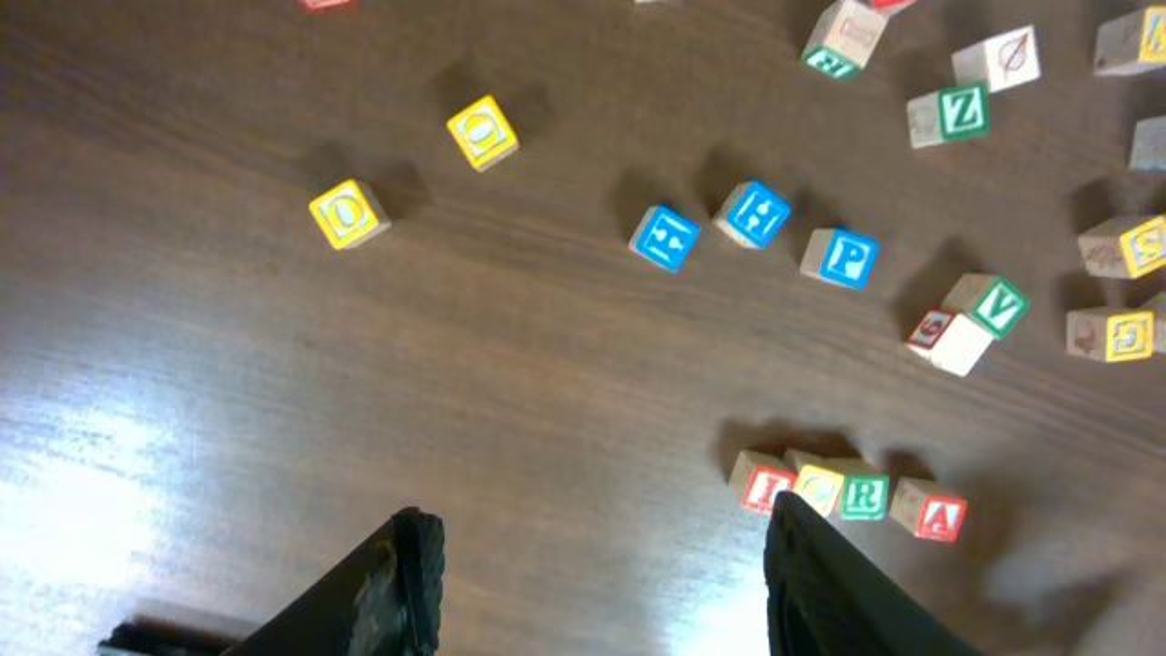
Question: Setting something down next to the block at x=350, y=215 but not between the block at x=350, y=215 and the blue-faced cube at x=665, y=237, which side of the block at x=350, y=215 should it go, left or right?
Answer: left

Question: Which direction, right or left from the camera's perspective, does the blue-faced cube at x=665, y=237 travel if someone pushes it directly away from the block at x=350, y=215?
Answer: right

